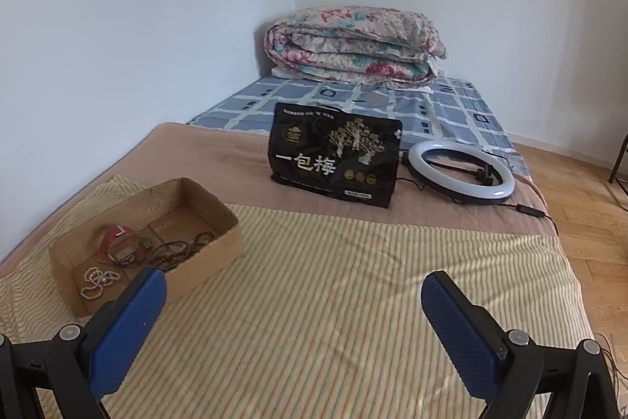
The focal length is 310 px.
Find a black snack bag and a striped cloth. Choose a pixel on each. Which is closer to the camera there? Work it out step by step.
Black snack bag: pixel (337, 157), depth ~ 53.2 cm
Striped cloth: pixel (339, 307), depth ~ 35.4 cm
Compare the depths: 35.4 < 53.2
Answer: striped cloth
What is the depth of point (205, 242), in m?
0.439
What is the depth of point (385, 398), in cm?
25.0
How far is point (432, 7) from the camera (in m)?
1.314
